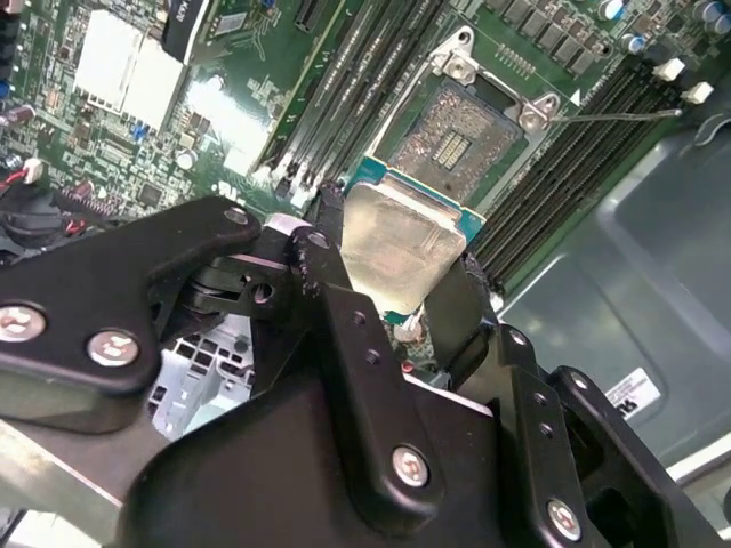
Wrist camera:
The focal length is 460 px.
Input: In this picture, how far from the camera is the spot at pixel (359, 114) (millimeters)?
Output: 233 mm, roughly.
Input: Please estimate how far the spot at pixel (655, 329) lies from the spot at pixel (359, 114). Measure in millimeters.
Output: Looks like 171 mm.
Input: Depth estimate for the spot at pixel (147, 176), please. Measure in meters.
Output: Depth: 0.256 m.
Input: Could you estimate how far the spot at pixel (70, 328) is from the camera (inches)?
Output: Close to 2.3 in.
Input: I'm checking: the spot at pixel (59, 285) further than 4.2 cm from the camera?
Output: yes
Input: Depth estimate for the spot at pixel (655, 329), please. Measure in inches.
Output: The spot at pixel (655, 329) sits about 7.6 in away.
